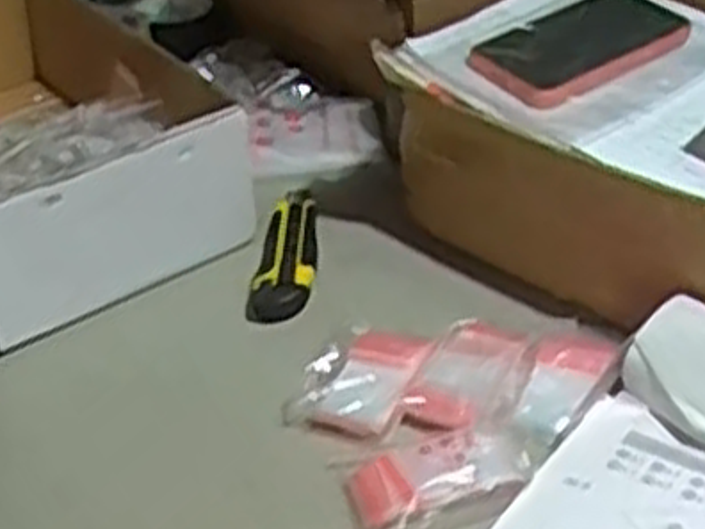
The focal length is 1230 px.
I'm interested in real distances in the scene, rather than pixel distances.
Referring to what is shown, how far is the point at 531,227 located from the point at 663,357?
13.1 centimetres

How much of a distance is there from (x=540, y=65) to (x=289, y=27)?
0.863 feet

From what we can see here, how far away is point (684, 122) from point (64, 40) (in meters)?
0.483

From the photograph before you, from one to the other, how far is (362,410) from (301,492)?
0.206ft

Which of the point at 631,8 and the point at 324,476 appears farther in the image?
the point at 631,8

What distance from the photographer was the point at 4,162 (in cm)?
82.2

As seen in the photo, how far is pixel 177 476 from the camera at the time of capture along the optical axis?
66.1 cm

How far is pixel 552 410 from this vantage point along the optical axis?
696 millimetres

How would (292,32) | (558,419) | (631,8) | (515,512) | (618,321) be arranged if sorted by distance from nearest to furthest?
(515,512) → (558,419) → (618,321) → (631,8) → (292,32)

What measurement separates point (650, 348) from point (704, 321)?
33 millimetres

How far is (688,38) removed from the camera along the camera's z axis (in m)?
0.826

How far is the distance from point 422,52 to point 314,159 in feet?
0.465

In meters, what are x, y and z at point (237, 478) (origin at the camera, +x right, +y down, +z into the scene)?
(-0.061, 0.114, 0.658)

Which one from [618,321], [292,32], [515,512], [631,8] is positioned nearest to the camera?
[515,512]

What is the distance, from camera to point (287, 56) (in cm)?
101.0

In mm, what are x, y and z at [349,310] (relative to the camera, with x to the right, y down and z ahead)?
(-2, 29, 784)

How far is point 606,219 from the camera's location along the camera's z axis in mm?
729

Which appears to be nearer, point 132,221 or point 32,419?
point 32,419

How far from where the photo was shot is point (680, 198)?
679mm

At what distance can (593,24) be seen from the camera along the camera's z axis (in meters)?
0.825

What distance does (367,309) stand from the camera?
787 mm

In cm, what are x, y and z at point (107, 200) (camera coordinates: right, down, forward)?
(-14.7, -3.9, 74.0)

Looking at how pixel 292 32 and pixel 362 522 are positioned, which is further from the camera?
pixel 292 32
